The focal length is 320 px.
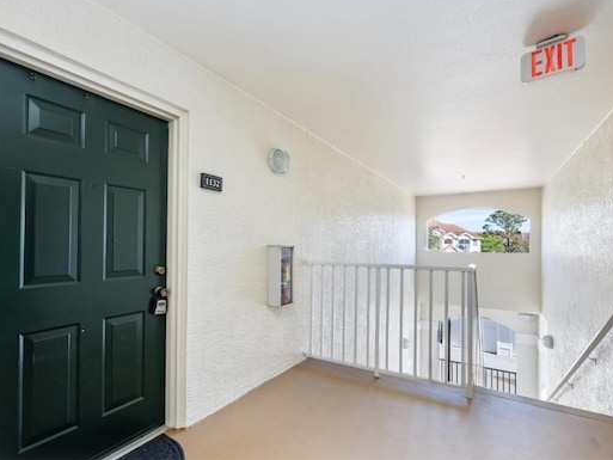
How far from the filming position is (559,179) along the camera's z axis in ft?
14.1

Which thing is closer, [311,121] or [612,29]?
[612,29]

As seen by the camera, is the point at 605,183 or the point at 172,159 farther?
the point at 605,183

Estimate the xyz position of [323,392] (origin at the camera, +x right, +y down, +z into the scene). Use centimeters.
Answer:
(12, 118, 230)

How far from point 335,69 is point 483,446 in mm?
2260

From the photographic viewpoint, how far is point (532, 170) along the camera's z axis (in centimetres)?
445

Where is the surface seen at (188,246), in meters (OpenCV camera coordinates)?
(-0.68, 0.10, 1.84)

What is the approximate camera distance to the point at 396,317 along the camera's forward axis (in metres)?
5.57

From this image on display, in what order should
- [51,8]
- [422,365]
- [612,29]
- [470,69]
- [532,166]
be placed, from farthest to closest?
[422,365], [532,166], [470,69], [612,29], [51,8]

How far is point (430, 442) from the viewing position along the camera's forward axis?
172 centimetres

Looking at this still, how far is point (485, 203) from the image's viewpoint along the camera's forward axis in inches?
245

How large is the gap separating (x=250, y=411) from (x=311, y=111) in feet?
7.27

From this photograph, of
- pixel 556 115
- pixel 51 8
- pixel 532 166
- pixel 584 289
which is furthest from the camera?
pixel 532 166

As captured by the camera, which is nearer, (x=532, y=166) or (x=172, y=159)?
(x=172, y=159)

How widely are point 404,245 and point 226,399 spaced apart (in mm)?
4962

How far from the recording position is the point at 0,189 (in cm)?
121

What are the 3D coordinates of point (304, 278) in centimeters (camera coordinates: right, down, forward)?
(-2, 45, 290)

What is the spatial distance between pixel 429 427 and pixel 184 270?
1.69 metres

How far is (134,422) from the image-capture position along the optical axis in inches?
66.1

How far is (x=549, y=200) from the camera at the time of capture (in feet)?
16.6

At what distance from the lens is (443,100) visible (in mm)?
2329

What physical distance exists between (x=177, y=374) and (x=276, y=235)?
1.19m

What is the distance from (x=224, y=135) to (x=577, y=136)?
10.6 ft
